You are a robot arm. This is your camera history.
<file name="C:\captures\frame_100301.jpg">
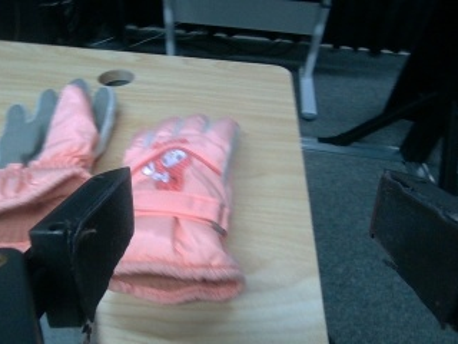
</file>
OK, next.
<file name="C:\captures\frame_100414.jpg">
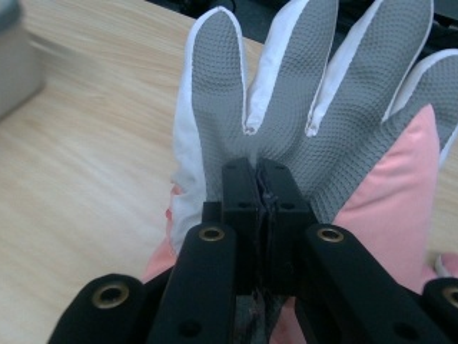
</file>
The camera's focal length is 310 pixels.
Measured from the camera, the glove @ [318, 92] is 145 millimeters away.
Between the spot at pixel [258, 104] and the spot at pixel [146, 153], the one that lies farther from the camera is the spot at pixel [146, 153].
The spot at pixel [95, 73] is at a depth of 340 millimeters.
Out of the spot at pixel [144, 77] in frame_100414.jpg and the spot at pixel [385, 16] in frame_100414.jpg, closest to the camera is the spot at pixel [385, 16] in frame_100414.jpg.
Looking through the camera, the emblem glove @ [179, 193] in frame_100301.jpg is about 224 millimeters away.
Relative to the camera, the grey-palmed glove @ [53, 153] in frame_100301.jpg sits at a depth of 258 millimeters.
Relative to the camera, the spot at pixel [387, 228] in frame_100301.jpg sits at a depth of 89 millimeters.
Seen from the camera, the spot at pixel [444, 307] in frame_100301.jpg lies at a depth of 70 millimeters.
